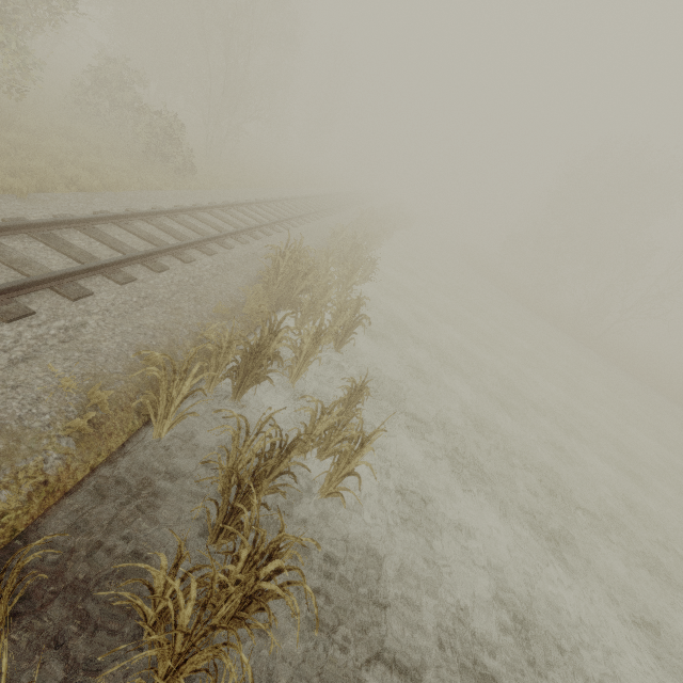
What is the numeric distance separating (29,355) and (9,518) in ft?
6.77

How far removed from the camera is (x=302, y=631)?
4.02 metres

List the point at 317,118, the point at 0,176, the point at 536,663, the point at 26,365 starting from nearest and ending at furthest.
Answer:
the point at 26,365, the point at 536,663, the point at 0,176, the point at 317,118

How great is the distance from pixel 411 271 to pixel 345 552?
2051cm

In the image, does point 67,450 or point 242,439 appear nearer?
point 67,450

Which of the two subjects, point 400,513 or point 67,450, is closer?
point 67,450

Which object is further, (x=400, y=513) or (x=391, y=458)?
(x=391, y=458)

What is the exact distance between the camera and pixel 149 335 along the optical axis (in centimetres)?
588

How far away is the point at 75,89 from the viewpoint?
48.0 feet

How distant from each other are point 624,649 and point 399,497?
4.57 meters

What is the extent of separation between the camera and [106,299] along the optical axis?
590cm

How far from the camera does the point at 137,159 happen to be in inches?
512

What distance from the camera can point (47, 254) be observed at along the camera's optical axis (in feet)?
20.1

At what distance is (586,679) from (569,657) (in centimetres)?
28

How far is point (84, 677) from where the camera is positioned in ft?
9.86

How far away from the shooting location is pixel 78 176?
1062 centimetres

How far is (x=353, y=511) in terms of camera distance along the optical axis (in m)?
5.68

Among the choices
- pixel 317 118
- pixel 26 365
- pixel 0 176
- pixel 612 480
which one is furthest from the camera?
pixel 317 118

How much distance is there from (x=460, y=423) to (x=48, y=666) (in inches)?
355

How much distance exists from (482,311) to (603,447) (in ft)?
39.2

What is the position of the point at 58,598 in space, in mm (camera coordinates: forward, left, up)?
(3314, 2750, -2491)
